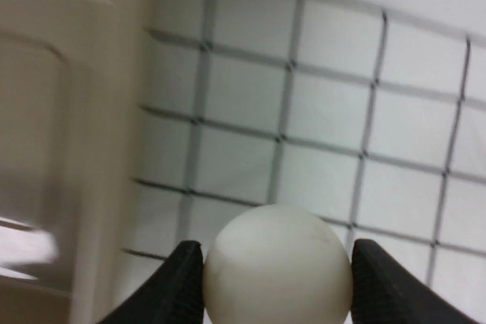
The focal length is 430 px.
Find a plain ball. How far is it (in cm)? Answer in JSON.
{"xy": [278, 279], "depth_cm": 9.6}
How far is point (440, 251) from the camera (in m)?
0.231
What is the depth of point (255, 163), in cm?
22.1
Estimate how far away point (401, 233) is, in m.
0.229
